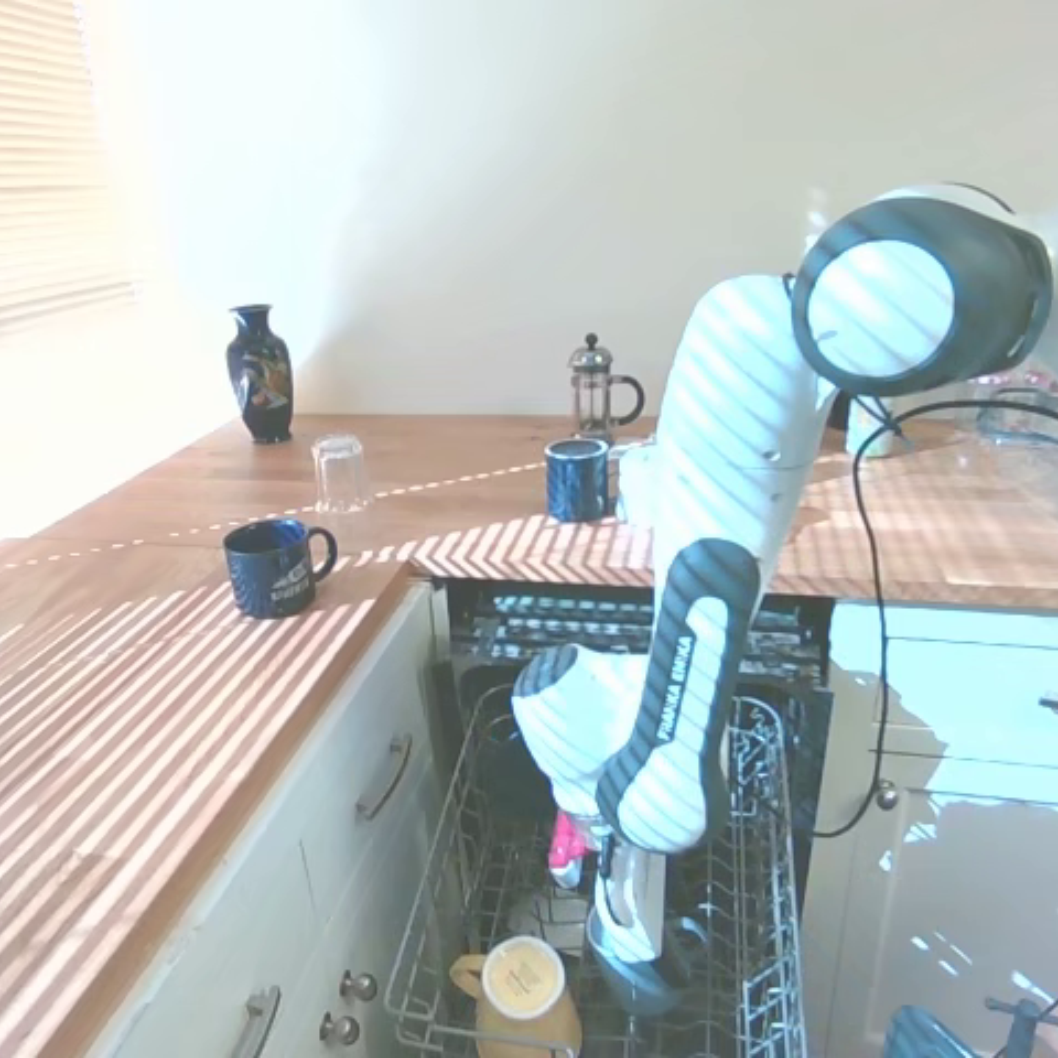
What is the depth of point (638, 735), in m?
0.646
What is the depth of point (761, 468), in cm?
59.4
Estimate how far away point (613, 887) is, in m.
0.745
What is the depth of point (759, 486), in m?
0.598
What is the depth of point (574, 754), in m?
0.744
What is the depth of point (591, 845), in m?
0.786
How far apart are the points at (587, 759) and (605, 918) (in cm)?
13.5
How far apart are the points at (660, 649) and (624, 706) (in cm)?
11.3
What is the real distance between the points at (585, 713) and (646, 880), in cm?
17.7
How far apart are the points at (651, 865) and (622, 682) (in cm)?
19.7
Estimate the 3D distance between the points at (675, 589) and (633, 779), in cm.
14.9
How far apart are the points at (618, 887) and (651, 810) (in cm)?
14.0
